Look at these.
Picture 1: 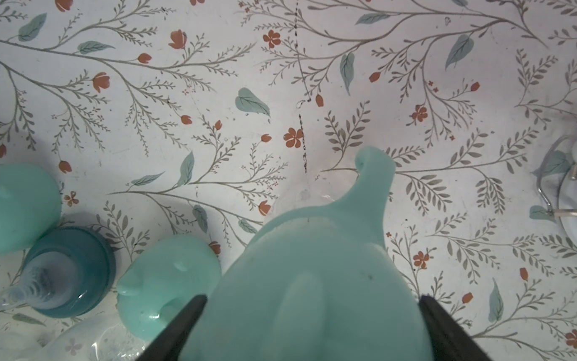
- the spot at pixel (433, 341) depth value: 0.084 metres.
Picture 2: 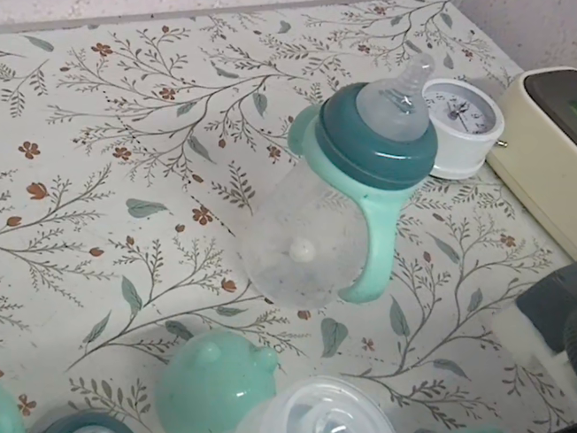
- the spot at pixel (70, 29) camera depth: 0.521 metres.
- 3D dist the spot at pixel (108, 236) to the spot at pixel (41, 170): 0.073 metres.
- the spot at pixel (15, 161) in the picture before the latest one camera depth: 0.266 metres.
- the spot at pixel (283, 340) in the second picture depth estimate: 0.411 metres.
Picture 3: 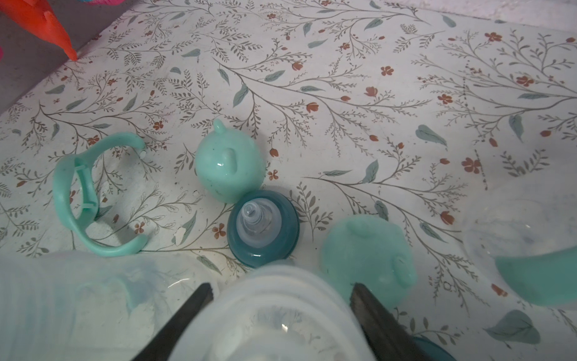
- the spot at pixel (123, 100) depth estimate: 0.298 metres.
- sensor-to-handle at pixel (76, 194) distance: 0.239 metres.
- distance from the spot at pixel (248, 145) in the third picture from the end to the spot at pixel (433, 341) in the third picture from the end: 0.192 metres.
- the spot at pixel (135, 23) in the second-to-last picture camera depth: 0.561 metres.
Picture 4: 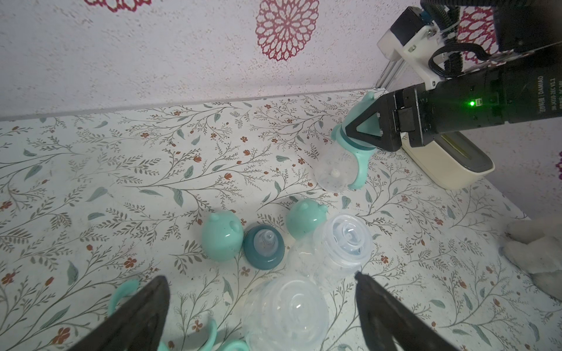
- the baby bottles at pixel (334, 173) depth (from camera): 0.373 metres.
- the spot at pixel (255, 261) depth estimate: 0.289 metres.
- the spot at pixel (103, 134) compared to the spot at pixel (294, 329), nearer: The spot at pixel (294, 329).
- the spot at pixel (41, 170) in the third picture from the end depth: 0.412 metres.
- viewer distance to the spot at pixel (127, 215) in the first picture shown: 0.258 metres.
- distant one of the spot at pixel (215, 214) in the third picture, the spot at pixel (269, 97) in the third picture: The spot at pixel (269, 97) in the third picture.
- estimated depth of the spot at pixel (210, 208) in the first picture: 0.250 metres.
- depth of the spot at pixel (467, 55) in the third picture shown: 0.271 metres.
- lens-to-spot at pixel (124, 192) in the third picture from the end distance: 0.431 metres.
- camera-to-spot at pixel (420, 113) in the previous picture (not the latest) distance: 0.241 metres.
